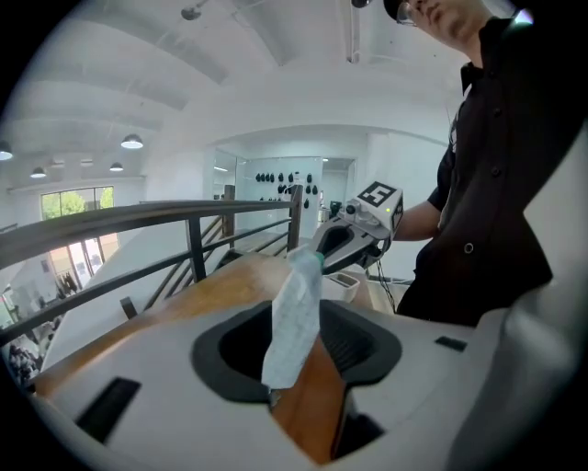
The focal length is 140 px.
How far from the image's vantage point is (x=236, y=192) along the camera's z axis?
4179 millimetres

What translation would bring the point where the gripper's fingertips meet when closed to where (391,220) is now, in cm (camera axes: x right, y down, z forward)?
(14.4, -7.3, 7.9)

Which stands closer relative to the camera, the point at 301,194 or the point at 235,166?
the point at 301,194

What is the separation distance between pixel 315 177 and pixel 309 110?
84.30 inches

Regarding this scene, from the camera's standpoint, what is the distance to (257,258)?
2.304 feet

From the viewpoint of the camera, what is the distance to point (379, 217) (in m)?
0.20

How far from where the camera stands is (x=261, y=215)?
4460mm

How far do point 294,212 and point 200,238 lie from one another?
4.876 ft

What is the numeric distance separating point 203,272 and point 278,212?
3.77 m

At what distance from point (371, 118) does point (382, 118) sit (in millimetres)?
159

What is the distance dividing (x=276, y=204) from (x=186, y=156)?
11.740 ft

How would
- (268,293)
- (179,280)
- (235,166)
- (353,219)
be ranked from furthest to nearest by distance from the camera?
(235,166), (179,280), (268,293), (353,219)

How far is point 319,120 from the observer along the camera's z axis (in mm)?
1653

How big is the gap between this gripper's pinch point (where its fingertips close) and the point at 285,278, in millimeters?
458

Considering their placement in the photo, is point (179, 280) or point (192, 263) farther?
point (179, 280)

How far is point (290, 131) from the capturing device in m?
1.95

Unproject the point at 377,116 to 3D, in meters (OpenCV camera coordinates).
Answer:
(1.140, -1.612, 1.395)

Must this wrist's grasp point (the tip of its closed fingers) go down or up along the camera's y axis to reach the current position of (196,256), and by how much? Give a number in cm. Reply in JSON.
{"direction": "down", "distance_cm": 5.6}

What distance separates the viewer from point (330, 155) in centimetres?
340.3

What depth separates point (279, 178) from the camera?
159.74 inches

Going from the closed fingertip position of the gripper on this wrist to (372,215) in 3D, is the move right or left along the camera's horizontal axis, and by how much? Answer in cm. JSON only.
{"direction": "right", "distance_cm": 12.4}

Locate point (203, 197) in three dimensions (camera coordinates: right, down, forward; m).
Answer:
(-2.239, -0.883, 2.996)

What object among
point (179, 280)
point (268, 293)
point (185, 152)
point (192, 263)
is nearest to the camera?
point (268, 293)

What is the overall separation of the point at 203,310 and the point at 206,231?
86.30 inches

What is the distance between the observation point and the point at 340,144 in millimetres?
3220

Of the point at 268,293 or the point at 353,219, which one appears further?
the point at 268,293

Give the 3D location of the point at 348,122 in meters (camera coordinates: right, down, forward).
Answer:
(0.749, -1.527, 1.540)
